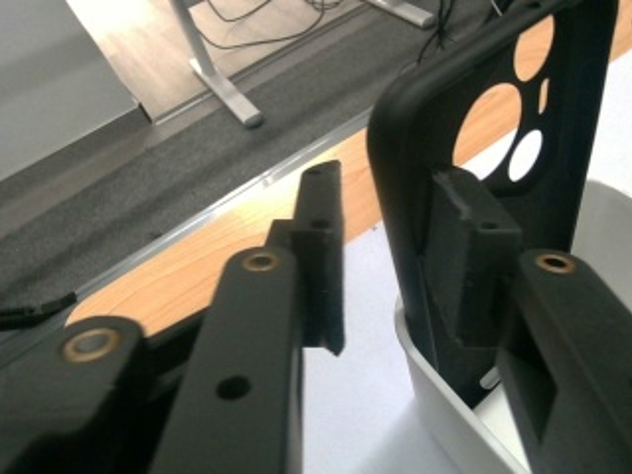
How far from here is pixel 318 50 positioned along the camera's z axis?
169.4 cm

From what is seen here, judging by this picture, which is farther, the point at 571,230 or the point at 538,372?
the point at 571,230

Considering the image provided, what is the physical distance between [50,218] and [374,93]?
1128 millimetres

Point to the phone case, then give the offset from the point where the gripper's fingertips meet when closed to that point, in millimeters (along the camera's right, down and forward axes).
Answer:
(490, 129), offset (125, -81, 223)

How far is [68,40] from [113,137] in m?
0.372

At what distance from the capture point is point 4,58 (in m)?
1.251

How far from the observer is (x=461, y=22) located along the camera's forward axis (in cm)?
157.6

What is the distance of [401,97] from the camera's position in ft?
0.287

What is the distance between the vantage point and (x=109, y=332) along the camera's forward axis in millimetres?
65

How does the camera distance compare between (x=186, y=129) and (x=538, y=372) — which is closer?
(x=538, y=372)

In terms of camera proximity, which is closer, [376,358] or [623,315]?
[623,315]

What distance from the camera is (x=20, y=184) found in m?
1.561

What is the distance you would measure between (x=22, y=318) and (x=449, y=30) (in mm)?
1656

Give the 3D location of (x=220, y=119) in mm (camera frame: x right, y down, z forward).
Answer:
(-336, -419, 1562)

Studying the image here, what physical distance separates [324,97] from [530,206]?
145.3 cm

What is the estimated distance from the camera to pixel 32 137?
1442mm

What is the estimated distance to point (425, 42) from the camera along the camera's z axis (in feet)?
5.194

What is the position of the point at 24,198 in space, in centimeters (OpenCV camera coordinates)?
(-96.7, -12.9, 151.8)
